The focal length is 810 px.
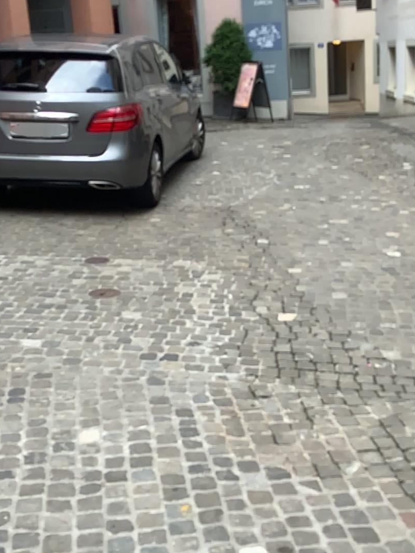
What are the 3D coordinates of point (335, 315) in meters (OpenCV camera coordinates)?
(0.77, 0.24, 4.83)

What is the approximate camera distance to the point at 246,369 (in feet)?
13.4

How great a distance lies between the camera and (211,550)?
2.64 metres

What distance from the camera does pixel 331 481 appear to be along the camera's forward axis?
3081mm

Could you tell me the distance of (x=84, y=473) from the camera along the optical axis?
309 centimetres

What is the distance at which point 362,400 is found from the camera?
378 centimetres

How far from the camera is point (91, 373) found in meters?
4.01

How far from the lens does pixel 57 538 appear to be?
2.69m

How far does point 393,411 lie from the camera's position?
367 centimetres

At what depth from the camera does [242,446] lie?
11.0ft
